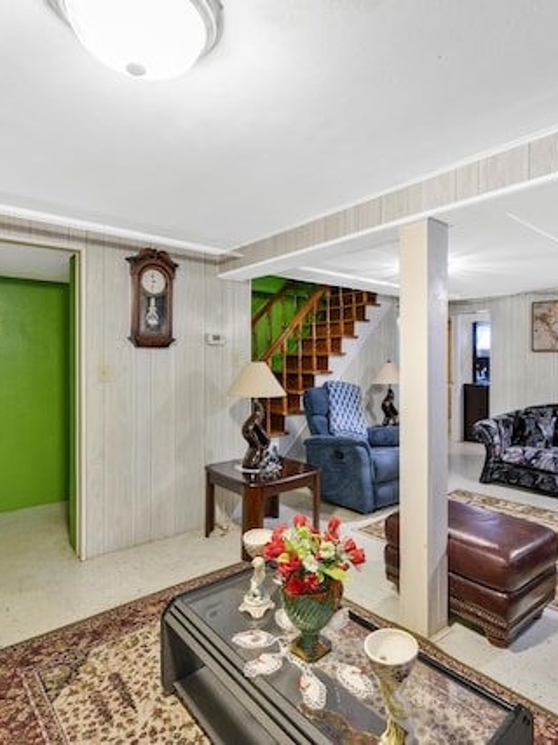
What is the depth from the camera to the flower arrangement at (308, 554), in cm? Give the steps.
Edges: (263, 554), (365, 554)
Real size parallel to the image plane ≈ 33.4 cm
Apparent size = 365 - 263 = 102 px
Focal length ≈ 440 px
Distance from the camera = focal length × real size / apparent size = 440 × 33.4 / 102 = 144.1 cm
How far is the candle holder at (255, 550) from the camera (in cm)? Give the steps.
Edges: (257, 528), (256, 619)
Real size parallel to the image plane ≈ 36.3 cm
Apparent size = √((257 - 256)² + (619 - 528)²) = 91 px
Distance from the camera = focal length × real size / apparent size = 440 × 36.3 / 91 = 175.5 cm
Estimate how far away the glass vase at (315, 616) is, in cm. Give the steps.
Edges: (312, 591), (312, 662)
Real size parallel to the image plane ≈ 23.8 cm
Apparent size = 662 - 591 = 71 px
Distance from the camera = focal length × real size / apparent size = 440 × 23.8 / 71 = 147.5 cm
